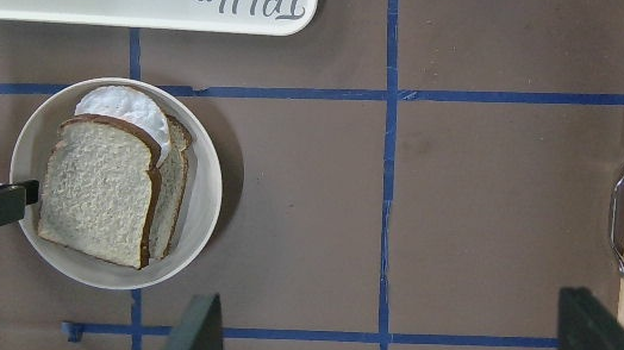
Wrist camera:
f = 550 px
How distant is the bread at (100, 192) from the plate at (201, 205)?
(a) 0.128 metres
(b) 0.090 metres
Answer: (b)
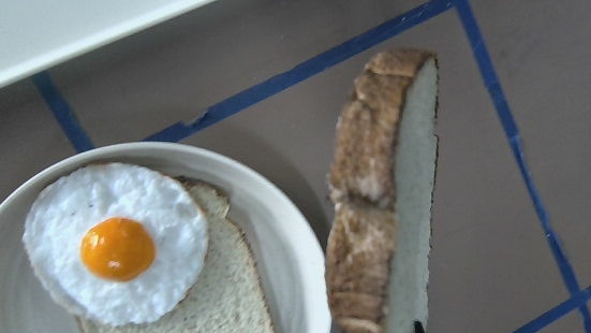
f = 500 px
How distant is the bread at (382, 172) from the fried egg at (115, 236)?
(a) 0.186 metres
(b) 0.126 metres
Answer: (a)
